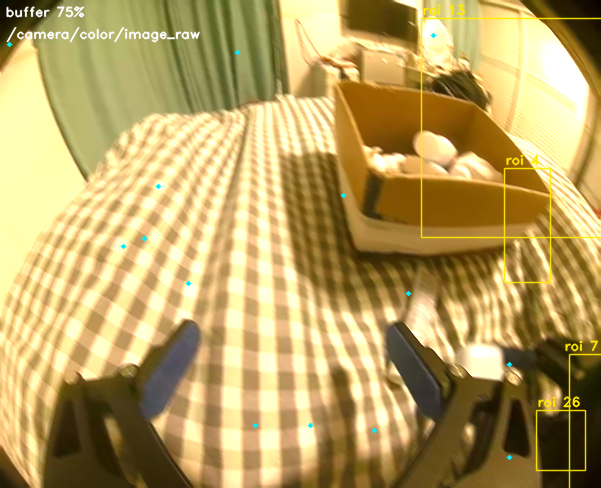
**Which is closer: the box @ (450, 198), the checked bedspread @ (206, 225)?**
The box

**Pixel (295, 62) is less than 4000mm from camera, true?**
Yes

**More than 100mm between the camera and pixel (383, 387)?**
Yes

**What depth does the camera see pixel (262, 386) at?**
99mm

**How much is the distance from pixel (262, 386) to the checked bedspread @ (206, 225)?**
137mm

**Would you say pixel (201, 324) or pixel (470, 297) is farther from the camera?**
Pixel (470, 297)

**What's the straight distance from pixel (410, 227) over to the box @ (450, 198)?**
39mm

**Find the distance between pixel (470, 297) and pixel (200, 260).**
250mm

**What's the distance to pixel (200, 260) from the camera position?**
158mm

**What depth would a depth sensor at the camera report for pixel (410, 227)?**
155mm

